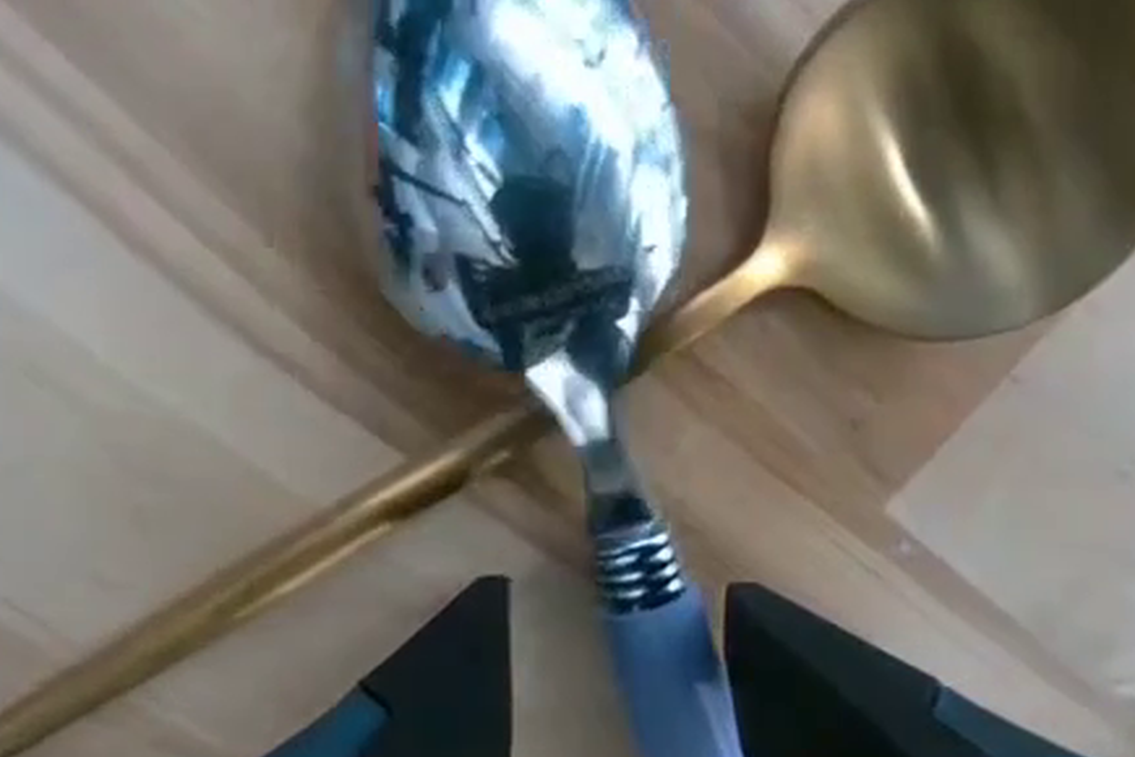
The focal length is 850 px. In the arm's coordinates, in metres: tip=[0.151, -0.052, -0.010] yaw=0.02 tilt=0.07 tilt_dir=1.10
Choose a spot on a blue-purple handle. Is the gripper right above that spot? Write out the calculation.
Blue-purple handle: at (653, 648)
Going straight down, the gripper lands at: (642, 611)
Error right in the picture: about 0.000 m
Error up in the picture: about -0.001 m
Picture right, in the arm's axes = (cos(yaw), sin(yaw)) = (cos(0.02), sin(0.02)) = (1.000, 0.020)
Picture up, in the arm's axes = (-sin(yaw), cos(yaw)) = (-0.020, 1.000)
Move = error right * picture right + error up * picture up = 0.000 * (1.000, 0.020) + (-0.001) * (-0.020, 1.000) = (0.000, -0.001) m
Goal = tip + move = (0.151, -0.052) + (0.000, -0.001) = (0.151, -0.053) m
Distance to move = sqrt(0.000^2 + (-0.001)^2) = 0.001 m
Lined up (within 0.02 m)? 0.001 < 0.02, so yes
